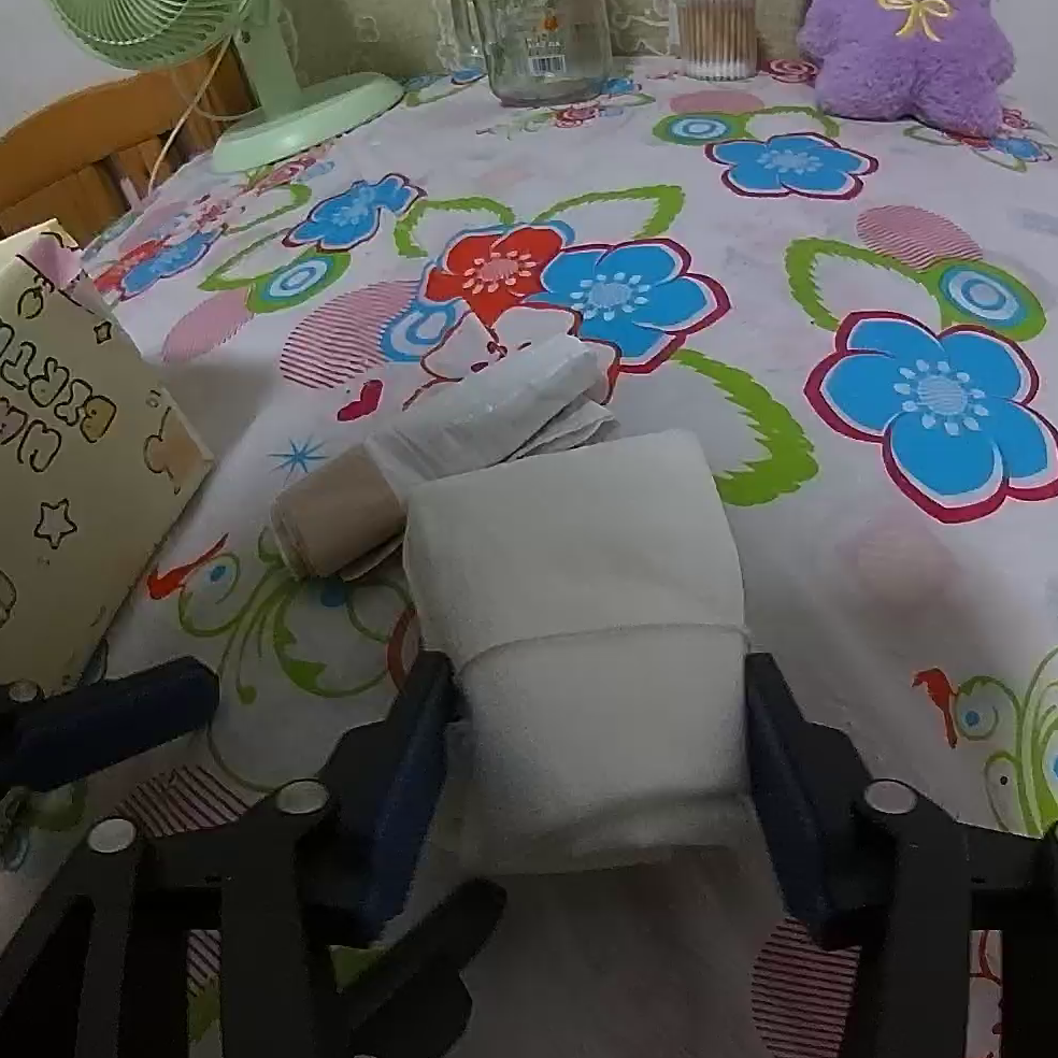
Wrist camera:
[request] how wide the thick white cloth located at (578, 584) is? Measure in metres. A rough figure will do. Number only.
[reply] 0.05
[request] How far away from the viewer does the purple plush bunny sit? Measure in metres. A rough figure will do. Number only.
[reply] 0.27
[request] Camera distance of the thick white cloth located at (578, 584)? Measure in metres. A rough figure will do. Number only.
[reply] 0.11
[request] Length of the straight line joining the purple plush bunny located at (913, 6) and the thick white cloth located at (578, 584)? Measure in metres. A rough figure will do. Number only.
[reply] 0.39
